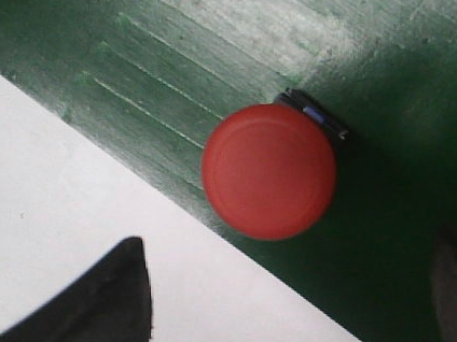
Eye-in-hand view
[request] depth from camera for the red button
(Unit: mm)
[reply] 146
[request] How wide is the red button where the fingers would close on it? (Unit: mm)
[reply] 38
